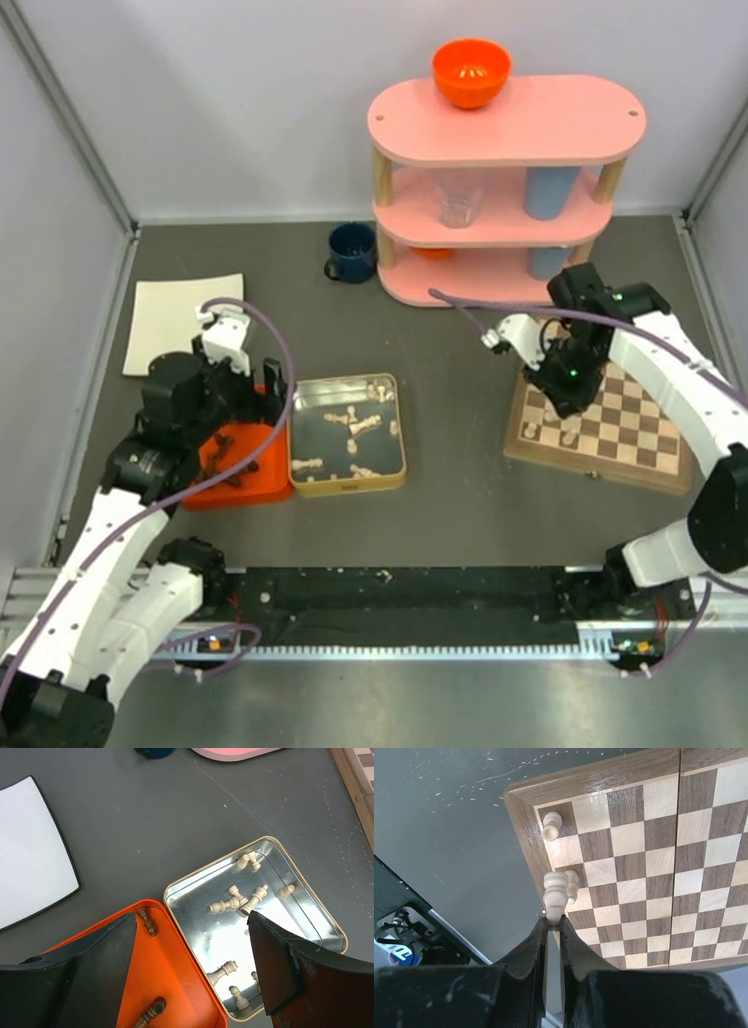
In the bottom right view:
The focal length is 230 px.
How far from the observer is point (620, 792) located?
188mm

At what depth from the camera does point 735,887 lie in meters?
0.240

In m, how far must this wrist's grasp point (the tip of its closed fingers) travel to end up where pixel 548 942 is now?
0.051

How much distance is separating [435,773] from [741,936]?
0.386 m

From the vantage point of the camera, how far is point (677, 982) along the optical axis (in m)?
0.033

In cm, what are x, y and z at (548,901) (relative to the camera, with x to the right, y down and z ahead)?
(-0.8, 0.7, 14.3)

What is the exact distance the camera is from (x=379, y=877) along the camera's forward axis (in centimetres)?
27.4

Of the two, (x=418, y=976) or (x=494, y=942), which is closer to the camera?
(x=418, y=976)

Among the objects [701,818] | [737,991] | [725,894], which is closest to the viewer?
[701,818]

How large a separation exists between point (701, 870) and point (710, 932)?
98 mm

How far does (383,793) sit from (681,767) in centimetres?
26.8

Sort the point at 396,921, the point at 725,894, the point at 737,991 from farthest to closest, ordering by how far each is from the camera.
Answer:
the point at 737,991 → the point at 396,921 → the point at 725,894

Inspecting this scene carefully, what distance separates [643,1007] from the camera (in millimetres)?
31

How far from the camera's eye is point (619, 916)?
269 mm

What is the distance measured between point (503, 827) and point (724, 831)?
21.0 centimetres

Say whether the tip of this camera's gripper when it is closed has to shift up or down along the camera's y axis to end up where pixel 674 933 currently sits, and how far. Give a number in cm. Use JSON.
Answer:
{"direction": "down", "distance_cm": 3.4}

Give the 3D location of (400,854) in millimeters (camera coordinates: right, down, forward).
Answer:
(-182, -40, 258)

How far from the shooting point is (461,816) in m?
0.230

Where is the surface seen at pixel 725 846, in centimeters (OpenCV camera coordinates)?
(15.6, -4.1, 21.3)

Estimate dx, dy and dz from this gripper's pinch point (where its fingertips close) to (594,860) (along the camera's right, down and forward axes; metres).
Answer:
(0.038, -0.050, 0.078)

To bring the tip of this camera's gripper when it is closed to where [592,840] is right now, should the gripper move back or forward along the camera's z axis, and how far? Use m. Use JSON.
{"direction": "forward", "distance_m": 0.065}

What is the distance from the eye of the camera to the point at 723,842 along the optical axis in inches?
8.29

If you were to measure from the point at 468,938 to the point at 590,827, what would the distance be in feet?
0.802

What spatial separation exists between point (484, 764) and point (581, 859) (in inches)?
4.83

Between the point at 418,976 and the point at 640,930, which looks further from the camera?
the point at 640,930

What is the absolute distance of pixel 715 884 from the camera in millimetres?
239
